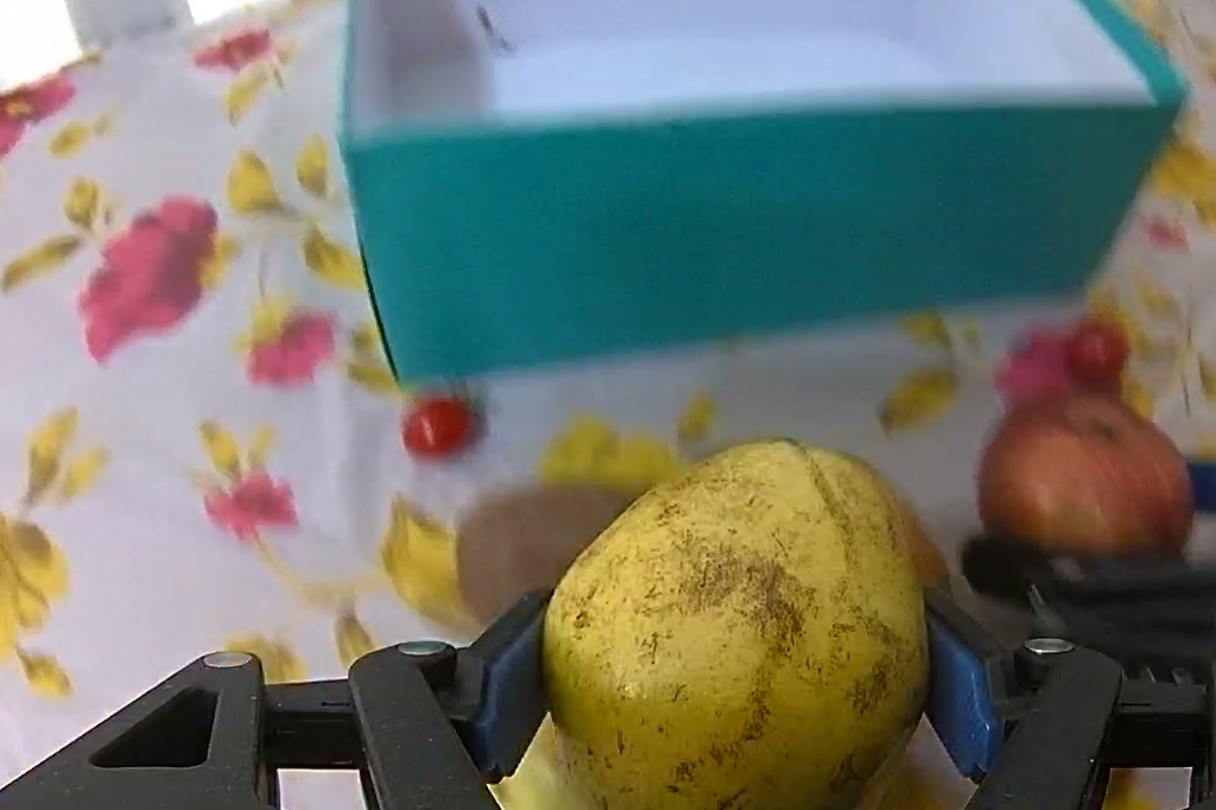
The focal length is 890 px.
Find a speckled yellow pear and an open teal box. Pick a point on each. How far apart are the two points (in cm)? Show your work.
Speckled yellow pear: pixel (728, 626), depth ≈ 11.3 cm
Open teal box: pixel (728, 225), depth ≈ 26.6 cm
Offset in the image plane ≈ 8.0 cm
Depth offset = 26.6 - 11.3 = 15.3 cm
Straight-line distance = √(offset in the image plane² + depth offset²) = √(8.0² + 15.3²) = 17.3 cm
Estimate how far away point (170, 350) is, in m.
0.287
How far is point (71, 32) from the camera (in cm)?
37.3
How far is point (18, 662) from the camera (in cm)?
21.0
